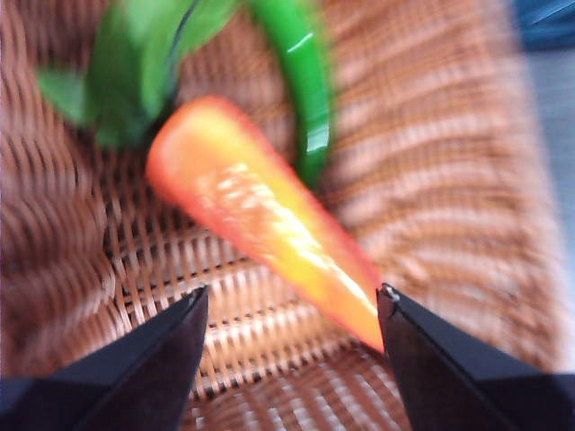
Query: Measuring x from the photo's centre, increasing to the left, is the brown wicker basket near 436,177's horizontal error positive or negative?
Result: Negative.
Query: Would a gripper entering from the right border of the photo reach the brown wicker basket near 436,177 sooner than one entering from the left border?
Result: Yes.
